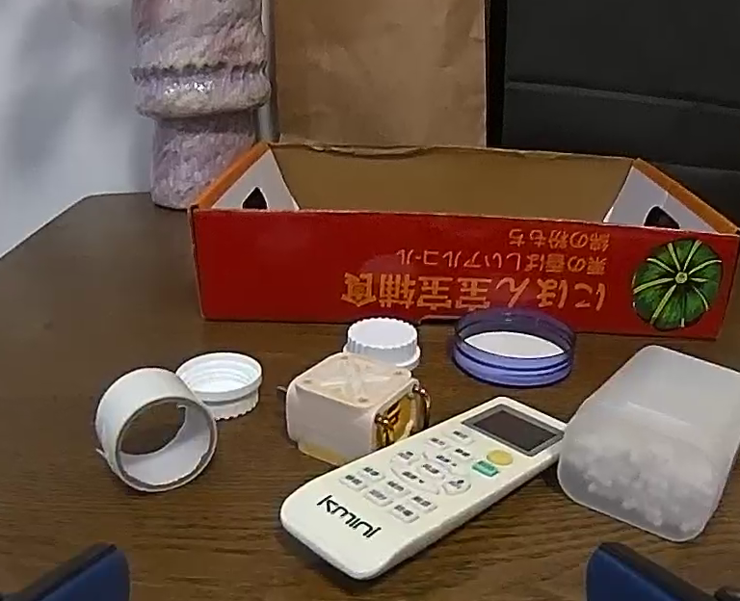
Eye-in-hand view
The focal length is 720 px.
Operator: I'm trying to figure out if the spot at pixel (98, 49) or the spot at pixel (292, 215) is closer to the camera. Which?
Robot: the spot at pixel (292, 215)
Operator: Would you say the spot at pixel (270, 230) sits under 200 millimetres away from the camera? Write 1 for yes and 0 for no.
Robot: 0
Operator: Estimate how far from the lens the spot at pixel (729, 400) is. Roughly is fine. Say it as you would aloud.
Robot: two hundred seventy-two millimetres
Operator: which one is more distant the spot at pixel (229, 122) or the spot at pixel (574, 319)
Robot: the spot at pixel (229, 122)
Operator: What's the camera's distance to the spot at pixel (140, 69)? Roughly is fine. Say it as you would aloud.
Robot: six hundred eighteen millimetres
